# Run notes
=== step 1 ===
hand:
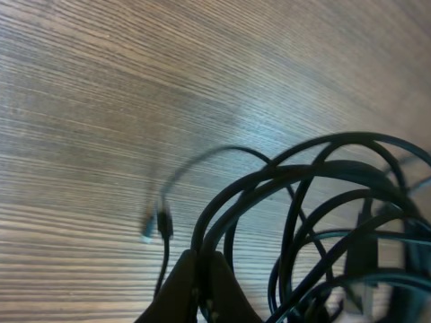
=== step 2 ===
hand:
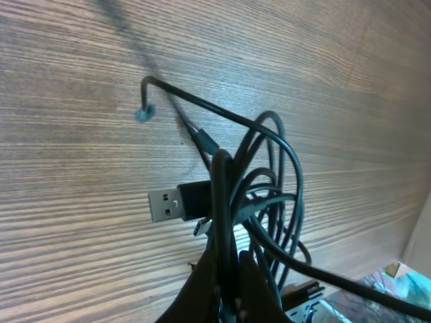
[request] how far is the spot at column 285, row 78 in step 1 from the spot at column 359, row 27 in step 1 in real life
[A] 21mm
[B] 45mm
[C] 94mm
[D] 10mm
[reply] C
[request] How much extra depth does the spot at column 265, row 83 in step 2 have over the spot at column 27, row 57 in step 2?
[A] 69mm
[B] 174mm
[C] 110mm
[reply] C
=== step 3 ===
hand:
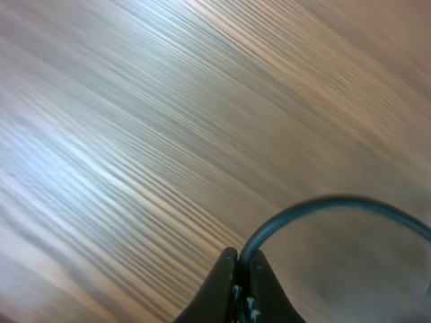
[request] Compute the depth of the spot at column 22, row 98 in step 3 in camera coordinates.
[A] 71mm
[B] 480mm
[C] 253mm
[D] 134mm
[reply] C
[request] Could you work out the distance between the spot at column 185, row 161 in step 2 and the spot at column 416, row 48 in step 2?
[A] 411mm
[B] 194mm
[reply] A
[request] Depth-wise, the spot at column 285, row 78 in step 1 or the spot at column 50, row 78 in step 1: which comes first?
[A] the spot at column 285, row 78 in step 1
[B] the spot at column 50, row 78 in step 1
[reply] B
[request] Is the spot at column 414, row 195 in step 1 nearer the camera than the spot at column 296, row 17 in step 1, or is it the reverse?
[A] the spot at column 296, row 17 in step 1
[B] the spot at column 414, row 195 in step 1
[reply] A
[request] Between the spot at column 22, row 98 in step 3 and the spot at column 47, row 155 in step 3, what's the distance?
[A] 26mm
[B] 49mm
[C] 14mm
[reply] B
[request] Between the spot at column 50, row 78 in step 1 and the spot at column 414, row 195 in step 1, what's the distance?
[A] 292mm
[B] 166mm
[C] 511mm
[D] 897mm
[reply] C
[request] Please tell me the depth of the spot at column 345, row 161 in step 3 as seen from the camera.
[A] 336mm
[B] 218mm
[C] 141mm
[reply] B
